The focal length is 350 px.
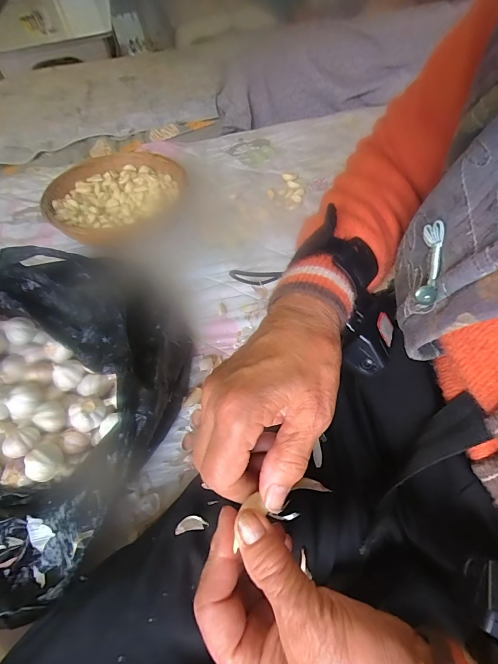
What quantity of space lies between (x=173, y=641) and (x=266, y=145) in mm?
863

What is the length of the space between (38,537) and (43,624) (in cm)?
7.8

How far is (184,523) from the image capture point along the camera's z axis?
251 millimetres

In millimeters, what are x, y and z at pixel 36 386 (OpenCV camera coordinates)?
(-248, 63, 407)

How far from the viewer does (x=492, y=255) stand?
5.62 inches

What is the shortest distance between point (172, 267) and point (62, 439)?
0.985ft

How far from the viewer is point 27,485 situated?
356mm

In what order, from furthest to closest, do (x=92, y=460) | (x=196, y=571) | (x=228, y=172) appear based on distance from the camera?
(x=228, y=172) → (x=92, y=460) → (x=196, y=571)

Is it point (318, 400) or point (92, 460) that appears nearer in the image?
point (318, 400)

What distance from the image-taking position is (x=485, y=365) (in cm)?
16.5

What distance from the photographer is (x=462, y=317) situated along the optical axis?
5.98 inches

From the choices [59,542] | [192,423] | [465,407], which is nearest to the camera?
[465,407]

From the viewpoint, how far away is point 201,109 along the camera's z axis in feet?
3.38

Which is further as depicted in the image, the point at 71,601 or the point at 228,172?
the point at 228,172

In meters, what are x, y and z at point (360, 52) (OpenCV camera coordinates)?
(0.269, -0.677, 0.846)

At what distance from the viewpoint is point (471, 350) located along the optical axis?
6.75 inches

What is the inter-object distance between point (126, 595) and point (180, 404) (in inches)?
8.38

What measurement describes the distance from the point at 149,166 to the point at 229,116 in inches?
13.03

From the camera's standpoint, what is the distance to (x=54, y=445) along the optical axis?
1.212 feet

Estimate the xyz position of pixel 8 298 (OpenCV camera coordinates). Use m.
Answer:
(-0.298, -0.041, 0.433)

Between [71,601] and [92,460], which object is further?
[92,460]

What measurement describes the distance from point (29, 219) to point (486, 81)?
744 mm

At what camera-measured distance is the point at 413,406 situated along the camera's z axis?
24.4 cm
